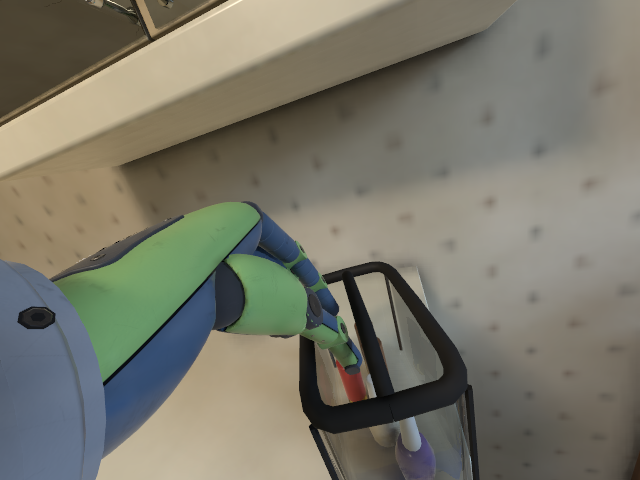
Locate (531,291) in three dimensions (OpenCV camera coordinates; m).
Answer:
(0.391, 0.095, 0.452)

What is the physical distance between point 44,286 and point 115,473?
0.373 m

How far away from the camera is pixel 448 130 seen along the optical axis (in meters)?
0.378

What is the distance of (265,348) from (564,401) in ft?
2.178

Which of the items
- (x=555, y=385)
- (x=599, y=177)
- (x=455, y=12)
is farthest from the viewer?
(x=555, y=385)

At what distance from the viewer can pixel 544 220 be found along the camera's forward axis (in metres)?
0.400

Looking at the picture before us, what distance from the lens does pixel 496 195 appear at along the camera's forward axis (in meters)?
0.400

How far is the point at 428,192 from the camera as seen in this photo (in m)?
0.421

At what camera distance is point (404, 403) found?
124 mm

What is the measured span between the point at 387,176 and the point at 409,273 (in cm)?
18.5

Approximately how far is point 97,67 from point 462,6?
0.367 metres

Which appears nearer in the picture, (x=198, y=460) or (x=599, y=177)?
(x=198, y=460)

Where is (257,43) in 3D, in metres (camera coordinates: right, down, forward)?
(-0.055, -0.172, 0.213)

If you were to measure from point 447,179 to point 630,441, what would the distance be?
0.734m

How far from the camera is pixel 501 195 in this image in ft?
1.308

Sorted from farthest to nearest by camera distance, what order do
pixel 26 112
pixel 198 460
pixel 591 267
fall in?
pixel 591 267 → pixel 26 112 → pixel 198 460

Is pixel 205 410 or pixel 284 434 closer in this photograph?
pixel 284 434

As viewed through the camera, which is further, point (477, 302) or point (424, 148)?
point (477, 302)

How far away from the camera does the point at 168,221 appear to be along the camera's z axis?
84 mm

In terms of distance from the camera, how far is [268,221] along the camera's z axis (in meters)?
0.136

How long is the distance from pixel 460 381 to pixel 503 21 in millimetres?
437

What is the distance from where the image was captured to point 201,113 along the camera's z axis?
31.5 centimetres

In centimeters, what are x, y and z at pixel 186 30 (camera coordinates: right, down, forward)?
(-12.1, -19.0, 22.1)
